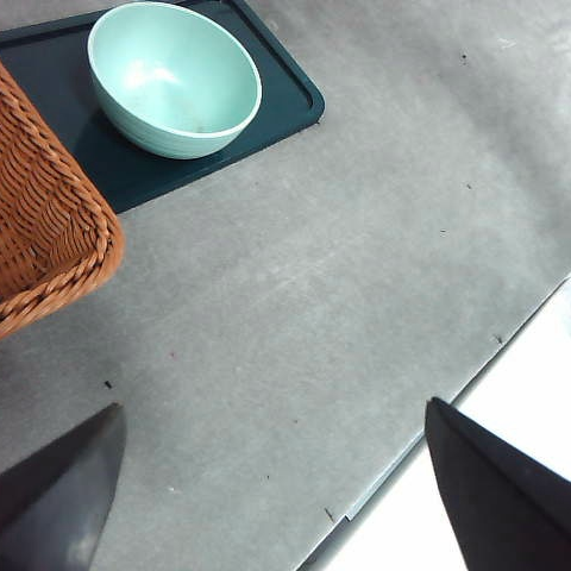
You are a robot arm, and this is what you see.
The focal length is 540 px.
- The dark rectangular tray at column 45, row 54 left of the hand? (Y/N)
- Y
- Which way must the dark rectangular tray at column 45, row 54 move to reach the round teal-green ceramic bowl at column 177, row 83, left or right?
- Right
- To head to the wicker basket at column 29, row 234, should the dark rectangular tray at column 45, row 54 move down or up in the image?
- Down
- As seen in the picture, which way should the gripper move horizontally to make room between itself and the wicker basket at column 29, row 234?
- Right
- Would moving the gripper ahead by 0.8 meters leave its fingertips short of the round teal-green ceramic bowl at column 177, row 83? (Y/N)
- N
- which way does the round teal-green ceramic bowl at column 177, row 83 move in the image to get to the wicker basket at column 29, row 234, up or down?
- Down
